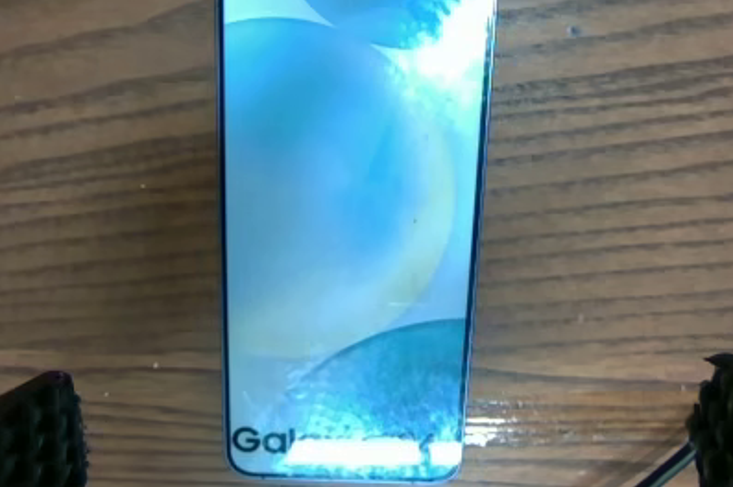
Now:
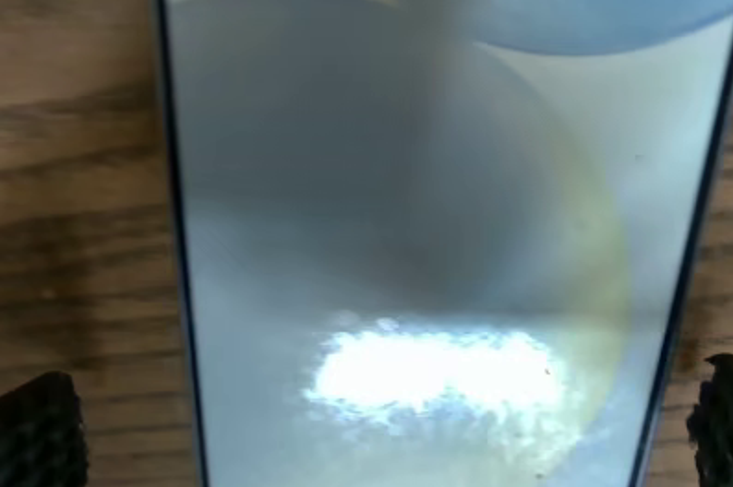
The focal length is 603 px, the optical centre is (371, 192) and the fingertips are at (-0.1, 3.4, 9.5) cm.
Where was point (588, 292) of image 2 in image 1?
[435, 177]
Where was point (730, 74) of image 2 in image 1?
[494, 62]
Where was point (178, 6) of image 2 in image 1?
[228, 26]
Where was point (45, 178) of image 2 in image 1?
[150, 117]
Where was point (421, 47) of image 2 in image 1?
[345, 46]
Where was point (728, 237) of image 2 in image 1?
[512, 152]
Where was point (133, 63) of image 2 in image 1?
[203, 56]
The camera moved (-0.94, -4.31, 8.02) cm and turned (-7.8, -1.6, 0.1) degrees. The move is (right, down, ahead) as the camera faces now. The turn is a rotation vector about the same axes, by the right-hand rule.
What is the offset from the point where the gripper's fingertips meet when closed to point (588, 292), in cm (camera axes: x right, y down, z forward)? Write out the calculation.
Same point in image 1: (435, 177)
Lens distortion: small
Without the rotation = (435, 177) rotated by (7.8, 1.6, -0.1) degrees = (453, 94)
Disparity in y = 94 − 292 = -198 px
Pixels from centre = 94 − 192 = -98 px
Depth = (focal length × move down − pixels from centre × move ahead) / disparity = (603 × (-4.31) − (-98) × 8.02) / (-198) = (-2598.93 − (-785.96)) / (-198) = -1812.97 / (-198) = 9.2 cm
Right of the camera = (x − centre x) × depth / focal length = (588 − 371) × 9.2 / 603 = 3.3 cm
Down from the camera = (y − centre y) × depth / focal length = (292 − 192) × 9.2 / 603 = 1.5 cm
From the fingertips = (right, down, depth) − fingertips = (3.3, 1.5, 9.2) − (-0.1, 3.4, 9.5) = (3.4, -1.9, -0.3) cm
Would the fingertips close on that exact spot? no
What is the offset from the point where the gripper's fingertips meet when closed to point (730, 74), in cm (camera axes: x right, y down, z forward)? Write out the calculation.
Same point in image 1: (494, 62)
Lens distortion: small
Without the rotation = (494, 62) rotated by (7.8, 1.6, -0.1) degrees = (517, -28)
Disparity in x = 517 − 730 = -213 px
Pixels from centre = 517 − 371 = 146 px
Depth = (focal length × move right − pixels from centre × move ahead) / disparity = (603 × (-0.94) − 146 × 8.02) / (-213) = (-566.82 − 1170.92) / (-213) = -1737.74 / (-213) = 8.2 cm
Right of the camera = (x − centre x) × depth / focal length = (730 − 371) × 8.2 / 603 = 4.9 cm
Down from the camera = (y − centre y) × depth / focal length = (74 − 192) × 8.2 / 603 = -1.6 cm
From the fingertips = (right, down, depth) − fingertips = (4.9, -1.6, 8.2) − (-0.1, 3.4, 9.5) = (5.0, -5.0, -1.3) cm
Would the fingertips close on that exact spot? no
